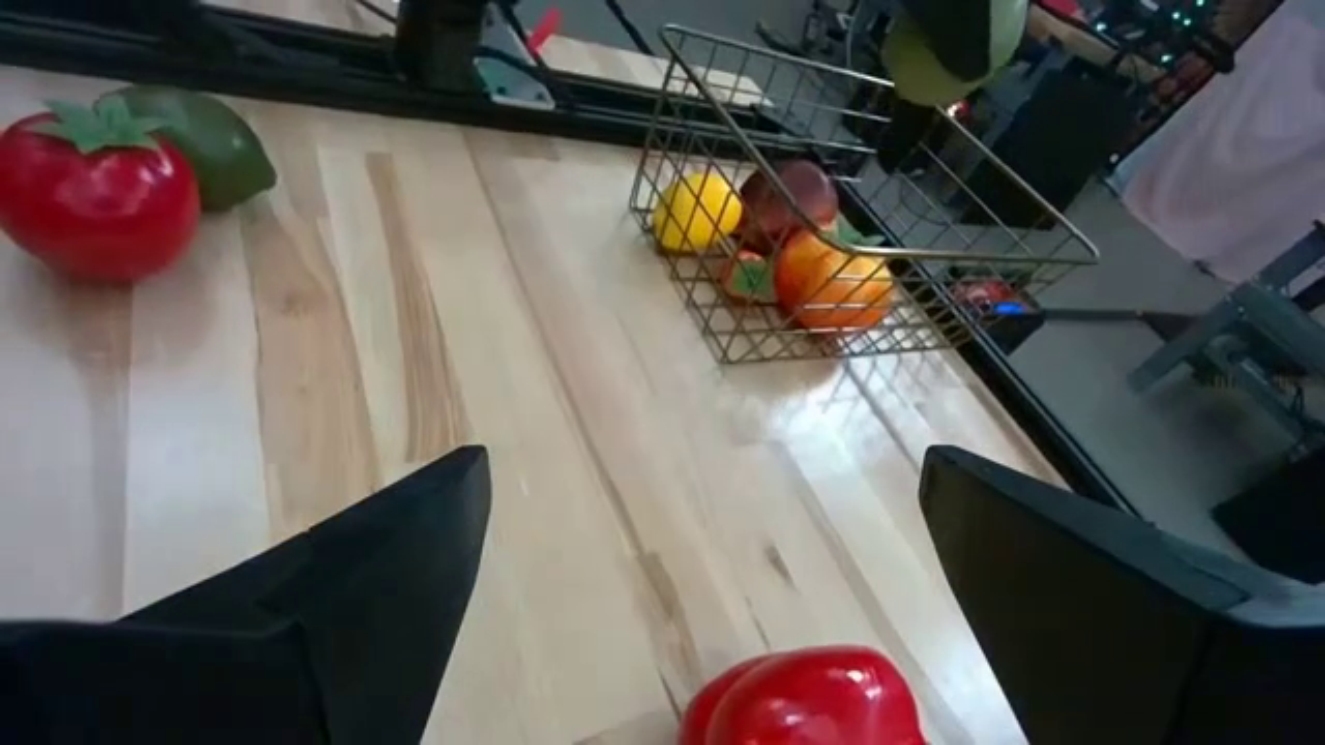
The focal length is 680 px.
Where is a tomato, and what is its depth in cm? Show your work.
Location: (98, 187)
Edges: (99, 106), (99, 280)
Size in pixels = 280 - 106 = 174 px
Actual size ~ 7.0 cm
Depth = focal length * actual size / size in pixels = 680 * 7.0 / 174 = 27.4 cm
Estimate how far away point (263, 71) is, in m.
0.41
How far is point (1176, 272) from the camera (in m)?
3.69
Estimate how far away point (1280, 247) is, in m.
3.46
